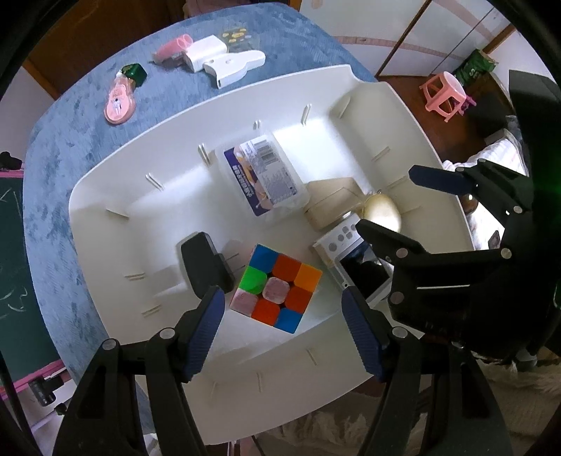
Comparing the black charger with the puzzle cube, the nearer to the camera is the puzzle cube.
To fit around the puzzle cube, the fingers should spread 5 cm.
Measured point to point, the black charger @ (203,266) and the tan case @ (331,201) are 13 cm apart.
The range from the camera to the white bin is 15 cm.
